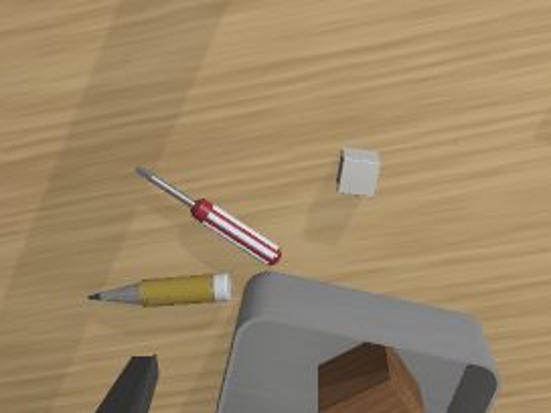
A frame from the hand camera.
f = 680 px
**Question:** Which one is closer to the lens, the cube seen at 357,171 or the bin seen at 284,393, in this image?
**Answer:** The cube

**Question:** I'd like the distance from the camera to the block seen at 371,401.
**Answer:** About 40.7 cm

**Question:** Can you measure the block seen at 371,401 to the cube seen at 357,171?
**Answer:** About 14.2 cm

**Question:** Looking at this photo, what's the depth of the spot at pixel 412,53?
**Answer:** About 37.8 cm

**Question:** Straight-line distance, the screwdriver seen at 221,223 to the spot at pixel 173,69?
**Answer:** About 9.3 cm

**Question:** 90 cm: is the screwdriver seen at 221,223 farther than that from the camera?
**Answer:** No

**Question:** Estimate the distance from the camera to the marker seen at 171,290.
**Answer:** About 42.7 cm

